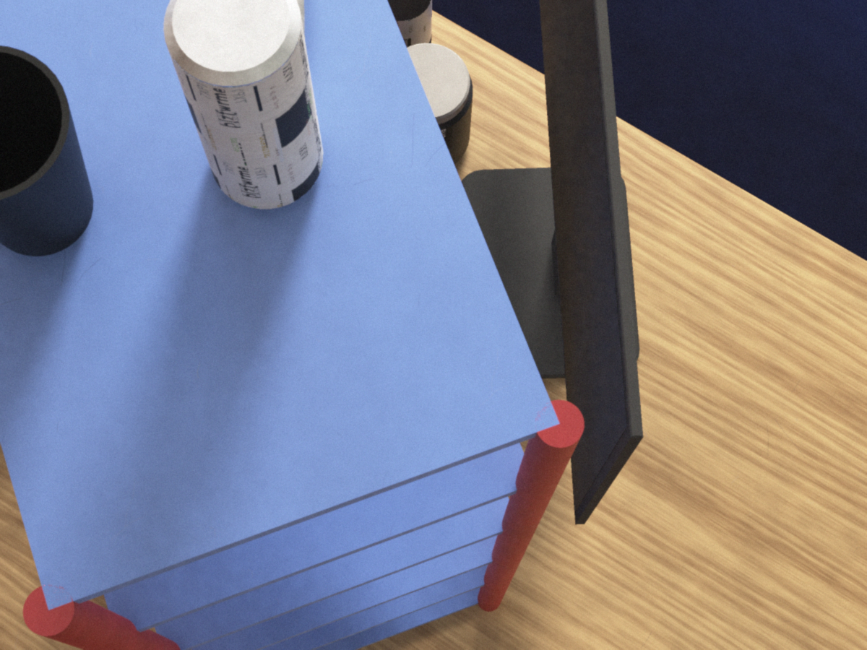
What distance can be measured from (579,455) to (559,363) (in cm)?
23.6

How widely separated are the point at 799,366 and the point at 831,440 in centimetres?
7.8

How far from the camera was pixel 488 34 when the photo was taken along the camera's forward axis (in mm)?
2088

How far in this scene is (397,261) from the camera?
656 mm

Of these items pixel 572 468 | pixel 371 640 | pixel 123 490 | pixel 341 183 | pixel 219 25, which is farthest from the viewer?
pixel 371 640

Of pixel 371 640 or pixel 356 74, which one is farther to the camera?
pixel 371 640

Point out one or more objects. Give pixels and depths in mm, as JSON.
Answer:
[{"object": "can", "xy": [248, 95], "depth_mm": 548}]

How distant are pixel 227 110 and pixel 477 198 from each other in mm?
879

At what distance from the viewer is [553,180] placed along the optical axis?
1.283 meters

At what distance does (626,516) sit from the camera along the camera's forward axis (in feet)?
4.409

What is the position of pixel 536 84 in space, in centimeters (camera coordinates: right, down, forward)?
(10.7, -25.0, 147.7)

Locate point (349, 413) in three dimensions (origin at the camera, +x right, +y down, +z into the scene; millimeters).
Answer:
(-38, 40, 635)

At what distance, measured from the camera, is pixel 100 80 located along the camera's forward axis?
26.87 inches

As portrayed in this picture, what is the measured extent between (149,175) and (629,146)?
0.864 metres

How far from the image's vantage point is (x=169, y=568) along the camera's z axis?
0.620 meters

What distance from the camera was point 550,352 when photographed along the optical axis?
138.1 cm

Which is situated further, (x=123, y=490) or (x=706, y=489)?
(x=706, y=489)

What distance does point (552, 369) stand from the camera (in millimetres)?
1376
